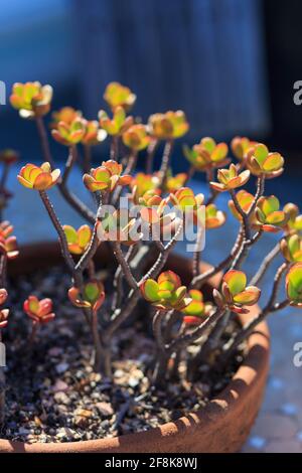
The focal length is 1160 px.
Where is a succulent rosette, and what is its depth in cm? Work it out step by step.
Pixel: (165, 292)
Opposite edges: (142, 284), (190, 301)
Span in the image = √((190 − 142)² + (301 − 284)²) = 51 px
Real span ≈ 3.9 cm
Depth = focal length × real span ÷ span in the image = 1160 × 3.9 ÷ 51 = 88.7 cm
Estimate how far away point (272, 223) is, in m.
0.91
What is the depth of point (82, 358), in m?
1.04
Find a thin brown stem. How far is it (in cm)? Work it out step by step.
Pixel: (60, 184)
Opposite edges: (36, 118), (91, 222)
Span in the image = √((91 − 36)² + (222 − 118)²) = 118 px
Real span ≈ 10.8 cm
Depth = focal length × real span ÷ span in the image = 1160 × 10.8 ÷ 118 = 106.2 cm
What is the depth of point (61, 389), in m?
0.99
